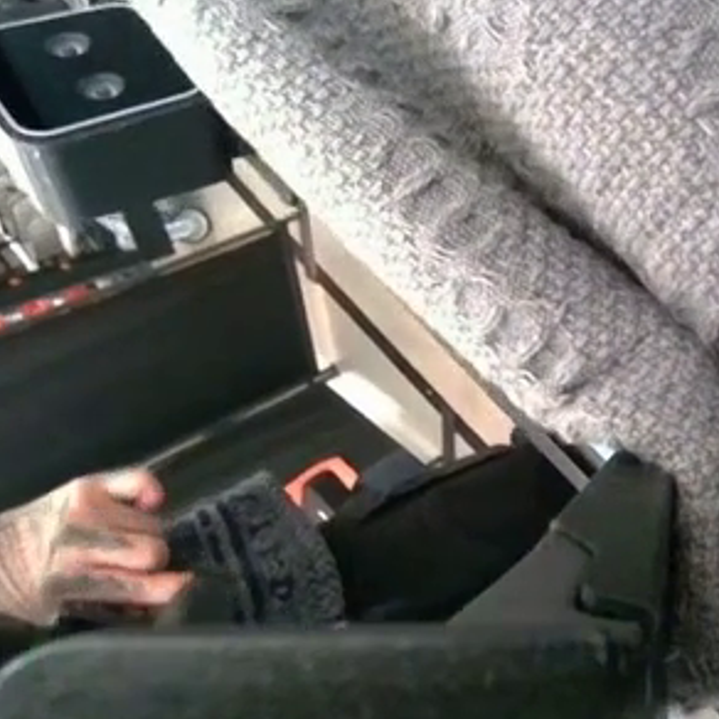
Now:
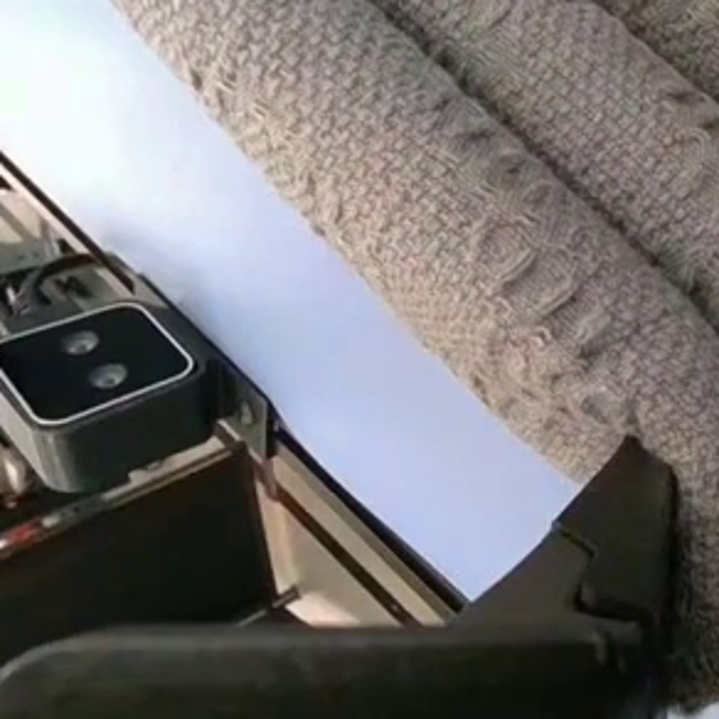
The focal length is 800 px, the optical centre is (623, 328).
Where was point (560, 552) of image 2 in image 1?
on the gripper
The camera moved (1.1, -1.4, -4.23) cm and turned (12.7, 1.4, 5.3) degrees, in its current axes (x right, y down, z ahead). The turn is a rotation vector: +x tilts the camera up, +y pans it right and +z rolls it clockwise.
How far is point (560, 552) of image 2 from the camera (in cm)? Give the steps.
Same point in image 1: it moves with the camera, so can't triangulate
Depth ≈ 6.9 cm
